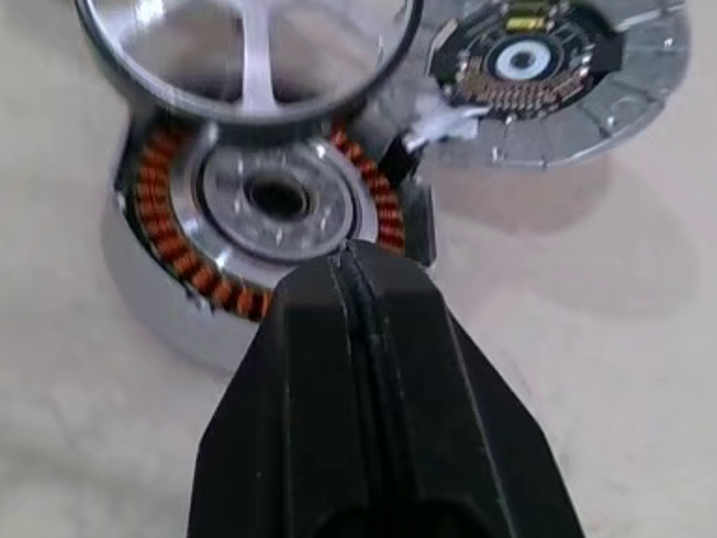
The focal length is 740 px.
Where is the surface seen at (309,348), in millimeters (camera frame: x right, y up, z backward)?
(-5, -8, -72)

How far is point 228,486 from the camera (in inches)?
2.53

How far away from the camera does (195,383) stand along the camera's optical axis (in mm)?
184

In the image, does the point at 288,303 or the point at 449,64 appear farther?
the point at 449,64

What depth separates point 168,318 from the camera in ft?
0.602

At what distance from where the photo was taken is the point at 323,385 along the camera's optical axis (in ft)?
0.225

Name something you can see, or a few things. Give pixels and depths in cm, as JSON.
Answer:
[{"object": "lid", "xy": [548, 55], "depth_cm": 22.8}, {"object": "motor housing", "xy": [251, 230], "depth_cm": 19.3}]

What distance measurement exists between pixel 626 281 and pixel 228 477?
0.723 feet

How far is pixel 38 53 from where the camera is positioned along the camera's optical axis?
0.226m

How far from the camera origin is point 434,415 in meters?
0.066

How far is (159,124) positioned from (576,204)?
0.155 meters

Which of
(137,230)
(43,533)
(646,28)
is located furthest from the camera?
(646,28)

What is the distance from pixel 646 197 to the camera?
28.8 centimetres

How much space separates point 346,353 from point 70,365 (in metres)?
0.125

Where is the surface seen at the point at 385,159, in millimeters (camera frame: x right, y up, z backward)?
(8, 33, -225)

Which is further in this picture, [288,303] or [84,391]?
[84,391]

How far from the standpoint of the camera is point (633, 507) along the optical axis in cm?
21.0
